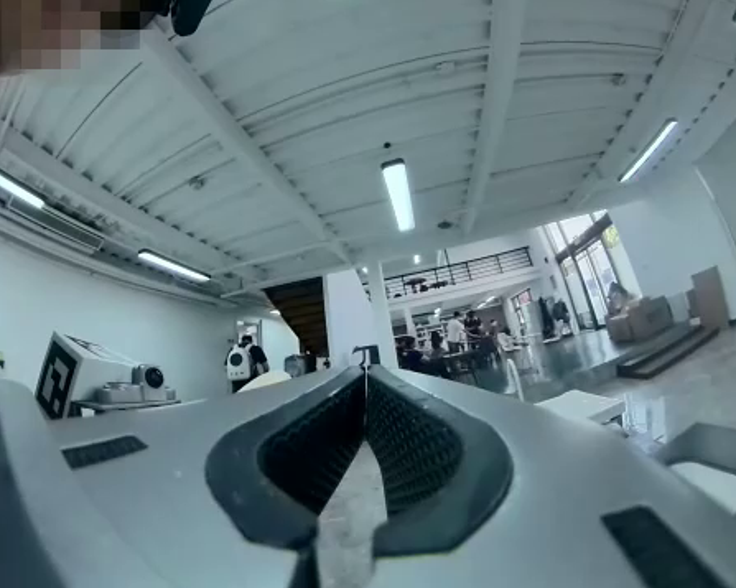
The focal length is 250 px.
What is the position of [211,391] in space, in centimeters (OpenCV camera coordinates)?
(-295.4, 196.5, 429.5)

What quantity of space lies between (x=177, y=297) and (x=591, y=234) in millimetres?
8287

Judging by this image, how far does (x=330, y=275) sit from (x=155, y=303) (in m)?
3.21

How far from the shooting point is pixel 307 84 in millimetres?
1220

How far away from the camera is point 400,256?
12.648 ft

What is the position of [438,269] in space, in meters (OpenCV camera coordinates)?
(1.361, -0.451, 4.662)

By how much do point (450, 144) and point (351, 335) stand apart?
130.23 inches

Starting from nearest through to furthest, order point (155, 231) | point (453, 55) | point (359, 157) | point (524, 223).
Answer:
point (453, 55), point (359, 157), point (155, 231), point (524, 223)

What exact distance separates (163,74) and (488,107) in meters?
2.22

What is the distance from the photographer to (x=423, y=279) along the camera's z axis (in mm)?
4676

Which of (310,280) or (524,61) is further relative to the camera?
(310,280)

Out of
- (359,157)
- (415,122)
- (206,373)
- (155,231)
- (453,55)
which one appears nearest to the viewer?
(453,55)

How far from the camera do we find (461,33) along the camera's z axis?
943 mm

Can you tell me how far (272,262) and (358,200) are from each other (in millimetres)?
2090

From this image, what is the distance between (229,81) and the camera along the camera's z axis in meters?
1.08

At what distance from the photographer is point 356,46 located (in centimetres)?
101.0

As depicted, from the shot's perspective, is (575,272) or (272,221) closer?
(272,221)

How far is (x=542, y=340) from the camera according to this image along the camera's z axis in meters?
4.42

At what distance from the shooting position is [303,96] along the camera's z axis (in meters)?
1.30

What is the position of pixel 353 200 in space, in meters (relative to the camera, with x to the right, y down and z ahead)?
(-0.167, -1.050, 2.643)

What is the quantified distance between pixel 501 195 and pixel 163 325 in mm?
5812

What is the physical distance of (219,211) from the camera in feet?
7.98

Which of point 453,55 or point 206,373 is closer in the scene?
point 453,55
